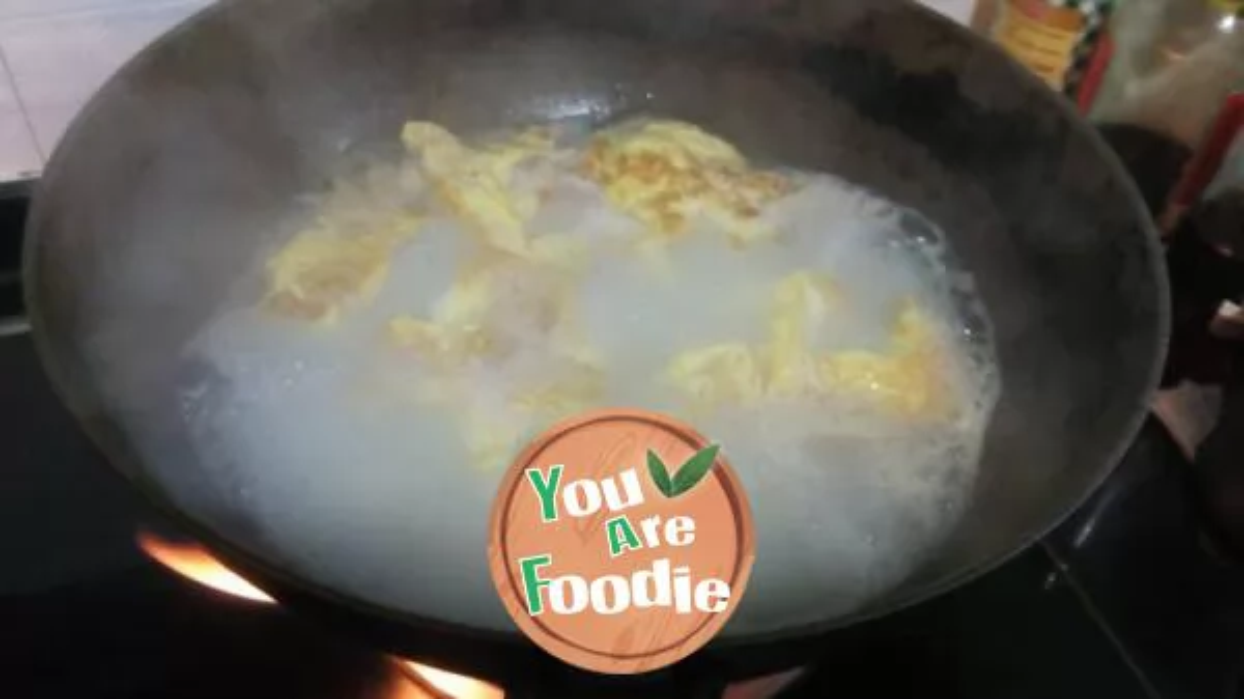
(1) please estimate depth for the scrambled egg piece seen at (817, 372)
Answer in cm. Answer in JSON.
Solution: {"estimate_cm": 61.2}
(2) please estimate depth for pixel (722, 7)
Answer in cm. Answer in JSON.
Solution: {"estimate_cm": 66.3}
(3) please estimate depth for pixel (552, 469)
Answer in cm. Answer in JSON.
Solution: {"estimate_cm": 51.1}
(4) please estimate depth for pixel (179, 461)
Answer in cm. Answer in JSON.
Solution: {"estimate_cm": 57.0}
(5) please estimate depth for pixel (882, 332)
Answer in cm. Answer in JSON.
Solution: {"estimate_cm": 63.2}
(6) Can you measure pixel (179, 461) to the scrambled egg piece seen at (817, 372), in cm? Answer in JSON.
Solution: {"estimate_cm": 18.8}
